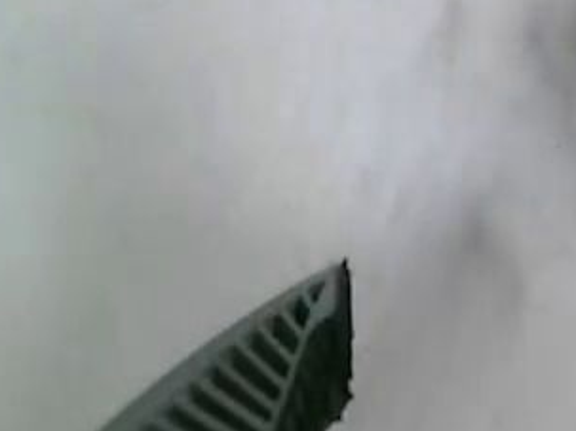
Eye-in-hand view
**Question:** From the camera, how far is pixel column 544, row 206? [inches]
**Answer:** Its depth is about 6.6 inches.

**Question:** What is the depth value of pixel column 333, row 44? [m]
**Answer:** Looks like 0.189 metres.

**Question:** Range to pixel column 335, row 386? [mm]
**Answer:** Maybe 120 millimetres.

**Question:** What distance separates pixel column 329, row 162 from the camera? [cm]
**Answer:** The camera is 18.2 centimetres from pixel column 329, row 162.

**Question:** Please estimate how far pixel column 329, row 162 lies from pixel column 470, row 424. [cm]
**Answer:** 5.9 centimetres or so.

